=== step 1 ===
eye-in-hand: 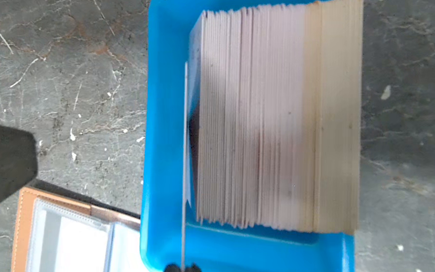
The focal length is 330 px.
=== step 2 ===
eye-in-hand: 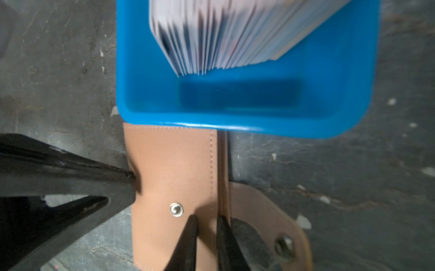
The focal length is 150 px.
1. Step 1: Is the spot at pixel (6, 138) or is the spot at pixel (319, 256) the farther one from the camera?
The spot at pixel (319, 256)
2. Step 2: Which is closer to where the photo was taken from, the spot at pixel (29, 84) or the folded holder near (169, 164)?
The folded holder near (169, 164)
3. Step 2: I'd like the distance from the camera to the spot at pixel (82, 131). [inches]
6.3 in
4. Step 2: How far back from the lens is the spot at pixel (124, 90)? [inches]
3.0 in
